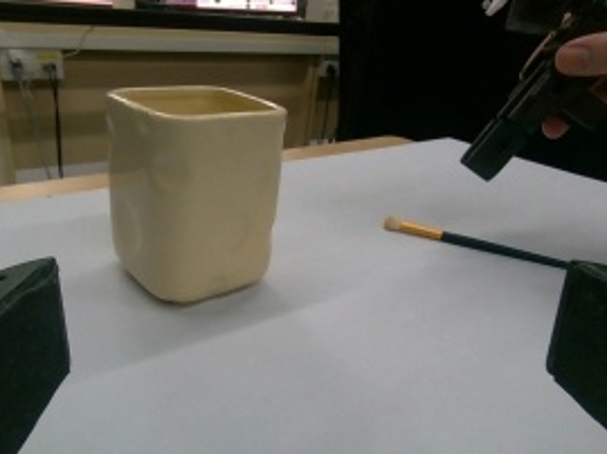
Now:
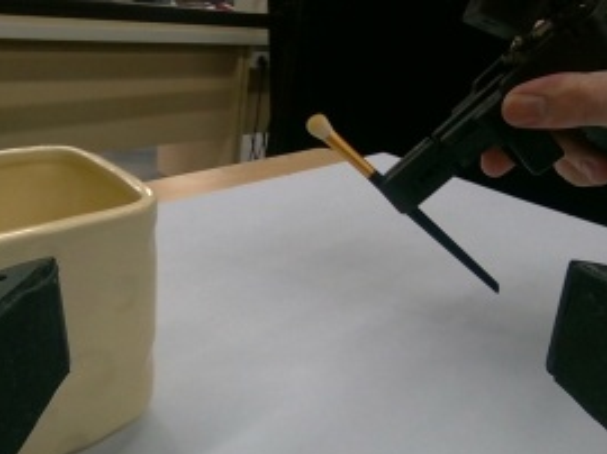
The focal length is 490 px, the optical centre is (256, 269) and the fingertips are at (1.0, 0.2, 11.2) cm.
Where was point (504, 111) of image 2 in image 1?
[557, 63]
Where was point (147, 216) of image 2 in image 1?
[280, 121]
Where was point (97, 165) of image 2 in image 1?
[240, 96]
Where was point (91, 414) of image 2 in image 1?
[231, 262]
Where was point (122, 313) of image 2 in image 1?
[259, 188]
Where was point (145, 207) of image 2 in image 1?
[279, 114]
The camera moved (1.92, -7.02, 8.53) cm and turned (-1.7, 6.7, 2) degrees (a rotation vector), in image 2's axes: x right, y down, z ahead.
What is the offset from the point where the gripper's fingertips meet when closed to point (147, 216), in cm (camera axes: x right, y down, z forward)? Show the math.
Match in image 1: (280, 121)
Lens distortion: small
Without the rotation = (280, 121) rotated by (1.7, -6.7, -2) degrees = (217, 105)
Shift in y = 105 - 216 = -111 px
Pixels from centre = 105 - 269 = -164 px
Depth = (focal length * move down - pixels from centre * move ahead) / shift = (490 * (-7.02) - (-164) * 8.53) / (-111) = (-3439.8 - (-1398.92)) / (-111) = -2040.88 / (-111) = 18.4 cm
Right of the camera = (x - centre x) * depth / focal length = (147 - 256) * 18.4 / 490 = -4.1 cm
Down from the camera = (y - centre y) * depth / focal length = (216 - 269) * 18.4 / 490 = -2.0 cm
From the fingertips = (right, down, depth) - fingertips = (-4.1, -2.0, 18.4) - (1.0, 0.2, 11.2) = (-5.1, -2.2, 7.2) cm
Would the fingertips close on that exact spot? no
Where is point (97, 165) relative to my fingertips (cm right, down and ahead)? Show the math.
Match in image 1: (240, 96)
Lens distortion: small
Without the rotation = (240, 96) rotated by (1.7, -6.7, -2) degrees = (175, 79)
Shift in y = 79 - 165 = -86 px
Pixels from centre = 79 - 269 = -190 px
Depth = (focal length * move down - pixels from centre * move ahead) / shift = (490 * (-7.02) - (-190) * 8.53) / (-86) = (-3439.8 - (-1620.7)) / (-86) = -1819.1 / (-86) = 21.2 cm
Right of the camera = (x - centre x) * depth / focal length = (97 - 256) * 21.2 / 490 = -6.9 cm
Down from the camera = (y - centre y) * depth / focal length = (165 - 269) * 21.2 / 490 = -4.5 cm
From the fingertips = (right, down, depth) - fingertips = (-6.9, -4.5, 21.2) - (1.0, 0.2, 11.2) = (-7.9, -4.7, 10.0) cm
Would the fingertips close on that exact spot? no
